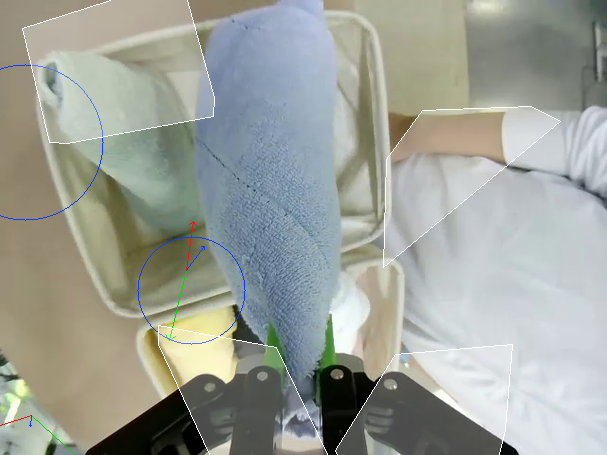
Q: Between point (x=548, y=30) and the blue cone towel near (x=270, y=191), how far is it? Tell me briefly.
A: I'd say 245.4cm.
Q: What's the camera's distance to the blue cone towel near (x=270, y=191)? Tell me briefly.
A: That's 14.8cm.
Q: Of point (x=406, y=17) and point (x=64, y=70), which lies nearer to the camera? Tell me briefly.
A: Point (x=64, y=70) is closest.
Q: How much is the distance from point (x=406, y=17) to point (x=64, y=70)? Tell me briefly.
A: It comes to 149.5cm.
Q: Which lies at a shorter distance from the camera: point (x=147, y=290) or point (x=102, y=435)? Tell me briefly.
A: Point (x=147, y=290) sits closer.
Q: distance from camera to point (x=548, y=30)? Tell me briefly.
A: About 150.2cm.
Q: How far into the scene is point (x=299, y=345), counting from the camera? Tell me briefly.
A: Its depth is about 12.9cm.
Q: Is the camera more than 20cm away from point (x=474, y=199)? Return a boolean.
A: true
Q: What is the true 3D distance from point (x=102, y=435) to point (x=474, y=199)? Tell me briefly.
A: That's roughly 70.3cm.
